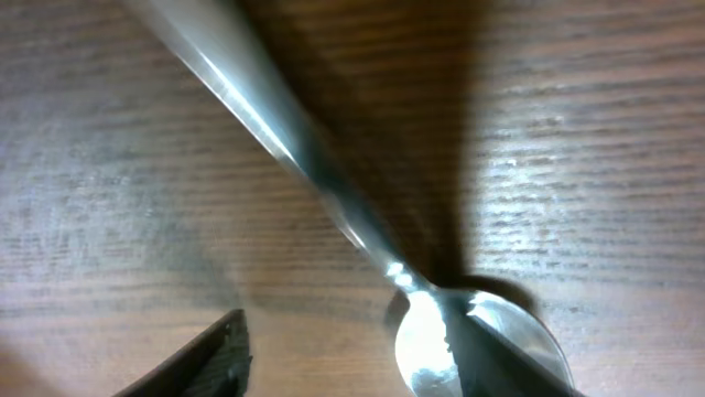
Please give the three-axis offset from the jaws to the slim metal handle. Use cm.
2.2 left / 7.2 up / 1.4 back
